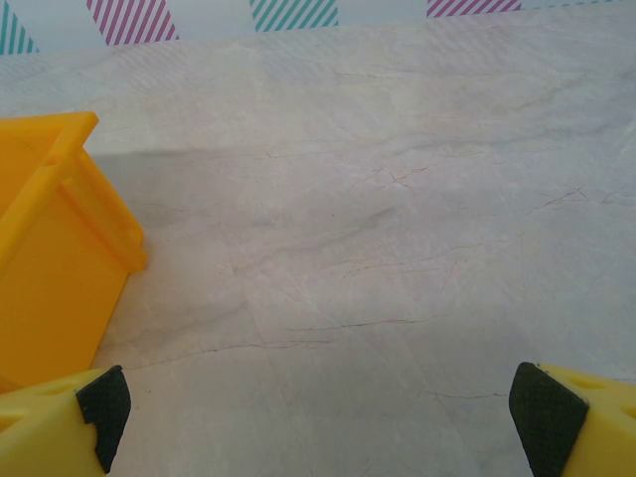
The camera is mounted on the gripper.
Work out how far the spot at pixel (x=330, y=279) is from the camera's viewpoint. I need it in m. around 0.197 m
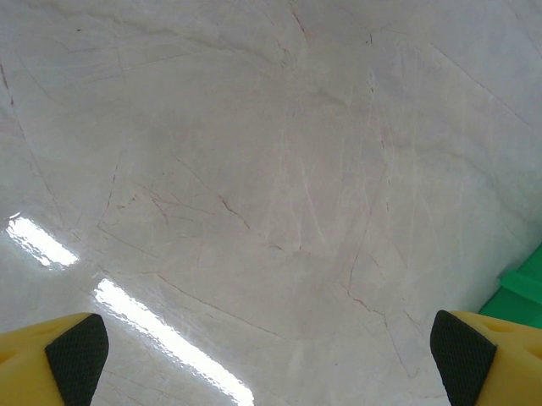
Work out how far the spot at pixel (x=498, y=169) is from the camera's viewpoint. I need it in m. around 0.227 m
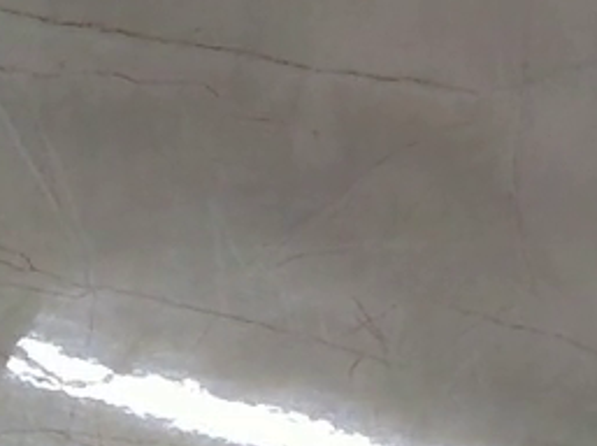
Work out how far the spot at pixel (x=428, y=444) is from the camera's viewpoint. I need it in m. around 0.151 m
